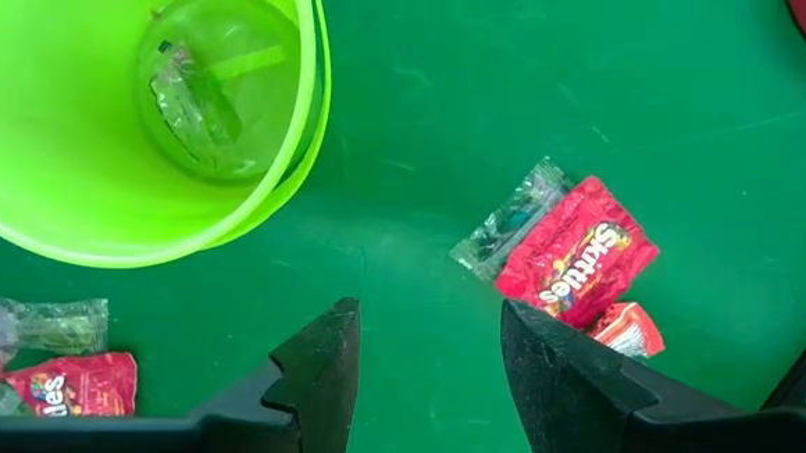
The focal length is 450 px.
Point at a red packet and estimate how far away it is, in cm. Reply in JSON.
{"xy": [78, 386], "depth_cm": 28.1}
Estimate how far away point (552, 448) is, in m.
0.080
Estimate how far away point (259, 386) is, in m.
0.066
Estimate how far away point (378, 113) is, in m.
0.258
